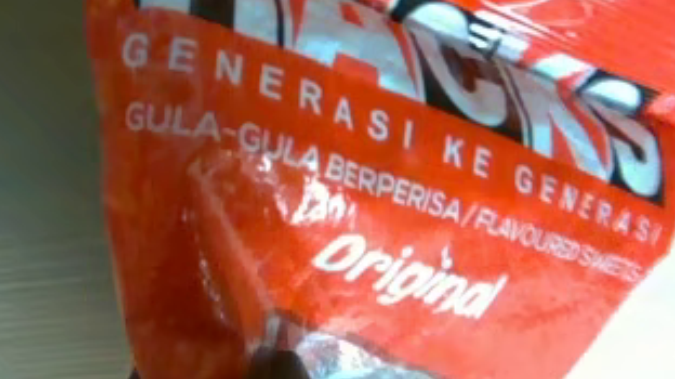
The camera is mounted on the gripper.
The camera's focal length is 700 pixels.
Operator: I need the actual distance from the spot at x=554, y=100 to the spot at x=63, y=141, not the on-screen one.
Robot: approx. 3.6 inches
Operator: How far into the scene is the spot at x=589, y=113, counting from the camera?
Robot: approx. 5.1 inches
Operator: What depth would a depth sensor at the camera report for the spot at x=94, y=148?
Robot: approx. 5.3 inches
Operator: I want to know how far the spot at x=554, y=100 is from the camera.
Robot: approx. 5.0 inches
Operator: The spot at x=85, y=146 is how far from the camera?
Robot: approx. 5.2 inches
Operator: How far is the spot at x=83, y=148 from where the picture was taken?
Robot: approx. 5.2 inches
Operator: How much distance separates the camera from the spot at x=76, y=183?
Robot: approx. 5.4 inches
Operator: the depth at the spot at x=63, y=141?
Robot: approx. 5.2 inches
